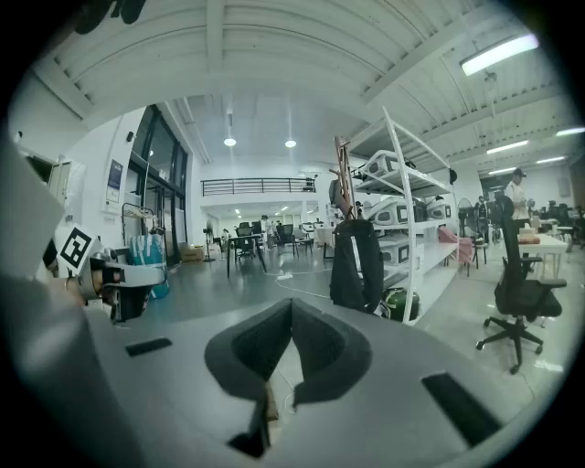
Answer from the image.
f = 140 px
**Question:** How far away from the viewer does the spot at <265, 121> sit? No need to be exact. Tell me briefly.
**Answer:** Around 3.2 meters.

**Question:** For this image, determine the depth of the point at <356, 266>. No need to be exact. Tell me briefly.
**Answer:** 0.5 meters from the camera.

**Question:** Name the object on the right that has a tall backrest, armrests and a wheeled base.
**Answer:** An office chair

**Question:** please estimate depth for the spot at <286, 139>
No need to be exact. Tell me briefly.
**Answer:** 3.9 meters, roughly.

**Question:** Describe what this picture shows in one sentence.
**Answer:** A fisheye view from a gripper shows a large, bright workspace with a high ceiling, a shelving rack, desks and office chairs, with the gripper's dark jaws in the foreground.

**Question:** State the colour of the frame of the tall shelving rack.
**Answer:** White

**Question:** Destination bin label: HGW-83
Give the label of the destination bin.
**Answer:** The destination bin is labelled HGW-83.

